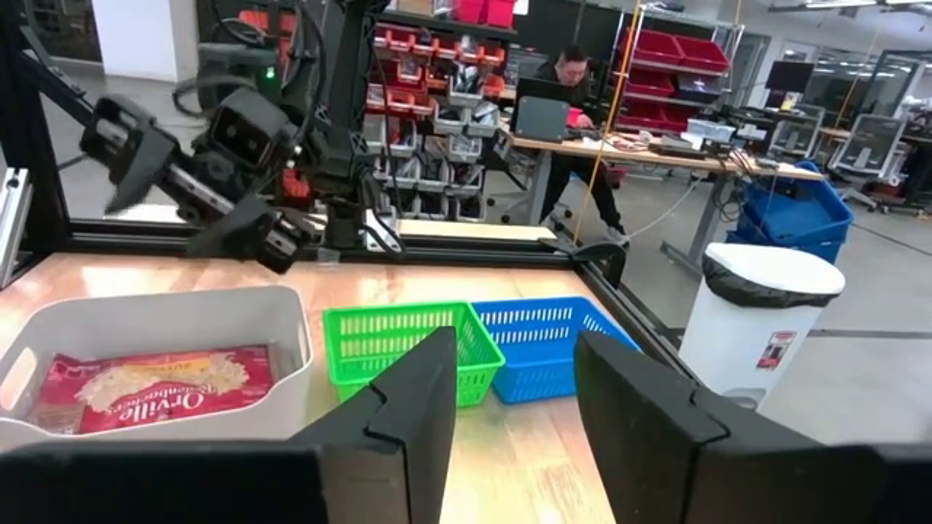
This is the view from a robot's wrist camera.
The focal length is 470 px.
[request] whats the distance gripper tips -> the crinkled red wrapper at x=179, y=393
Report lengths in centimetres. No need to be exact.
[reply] approximately 34 centimetres
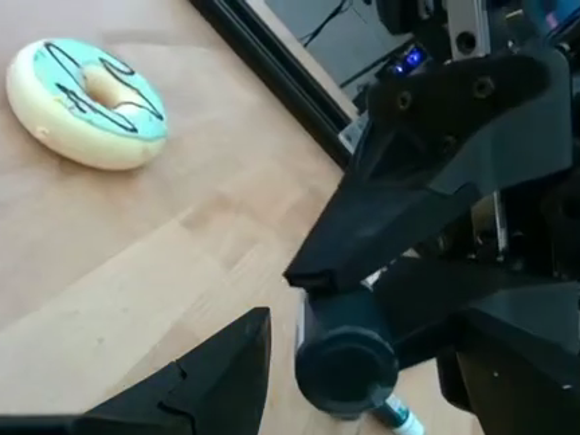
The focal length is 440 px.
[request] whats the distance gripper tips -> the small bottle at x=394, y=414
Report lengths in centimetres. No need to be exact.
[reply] approximately 20 centimetres
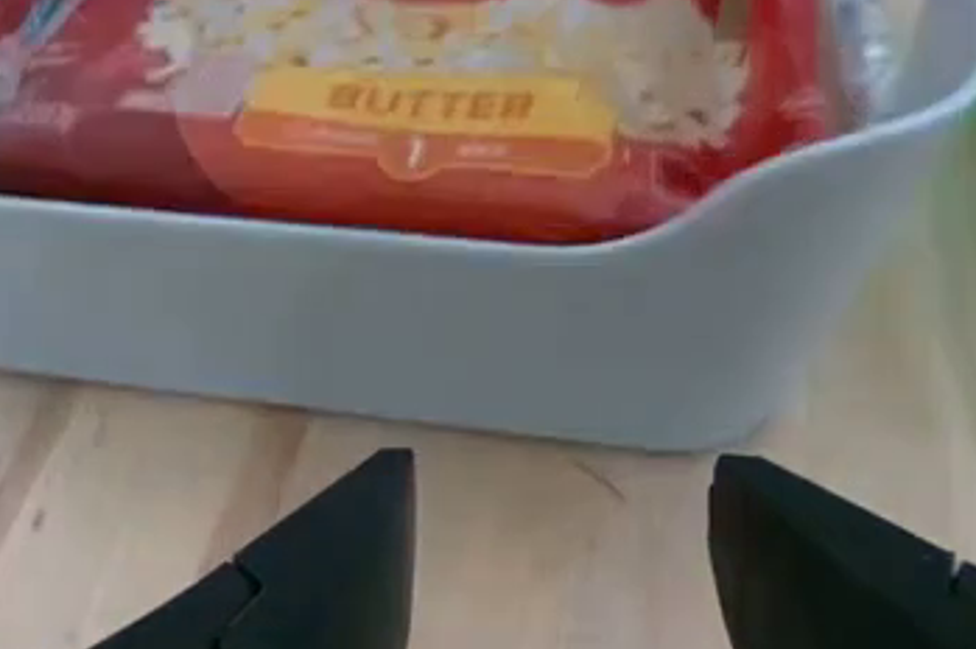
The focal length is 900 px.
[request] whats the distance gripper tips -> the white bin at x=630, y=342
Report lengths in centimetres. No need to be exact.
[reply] approximately 3 centimetres
